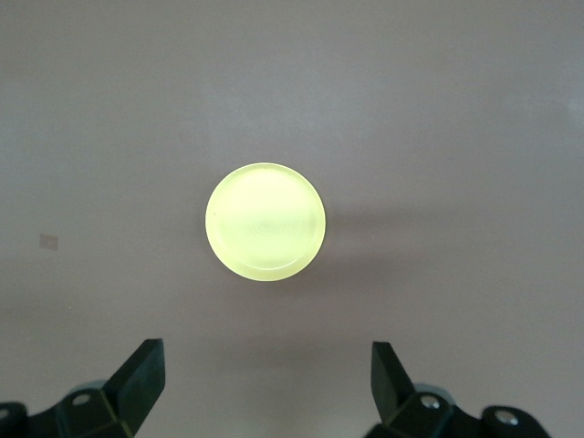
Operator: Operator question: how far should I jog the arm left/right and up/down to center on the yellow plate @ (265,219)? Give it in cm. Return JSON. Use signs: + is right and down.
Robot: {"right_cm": -3.1, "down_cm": -1.5}
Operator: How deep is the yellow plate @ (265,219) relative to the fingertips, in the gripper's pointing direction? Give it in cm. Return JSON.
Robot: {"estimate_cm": 39.9}
